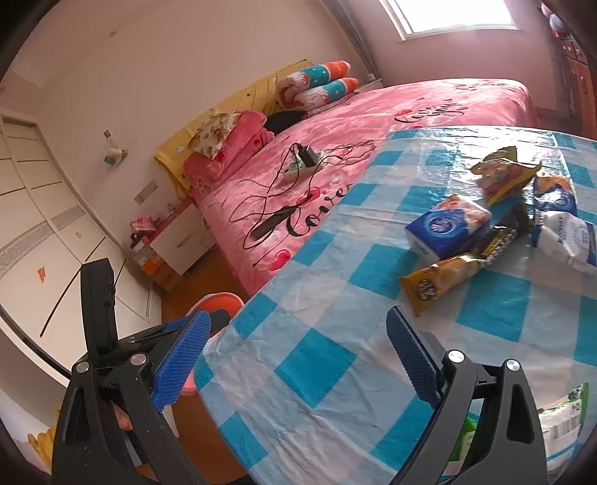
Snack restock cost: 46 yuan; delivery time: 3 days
[request] Tell me which of the blue tissue pack located at (447, 231) and pixel (302, 316) is more distant from the lens. Reply in plain English.
[reply] Pixel (302, 316) is farther.
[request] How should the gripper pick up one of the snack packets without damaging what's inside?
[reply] Grip it gently, without crushing it
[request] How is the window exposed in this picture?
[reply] Very bright, overexposed
[request] The yellow snack wrapper located at (437, 284) from the blue tissue pack located at (447, 231), distance? Reply in plain English.
[reply] My estimate is 0.050 m.
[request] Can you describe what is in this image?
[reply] A black two-fingered gripper with blue pads reaches toward a table with a blue and white checked cover and several packaged snacks, with a pink-covered bed behind it in a bedroom.
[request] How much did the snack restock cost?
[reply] 46 yuan
[request] Tell me the distance between the camera and the yellow snack wrapper located at (437, 284). Reply in plain English.
[reply] Close to 0.152 m.
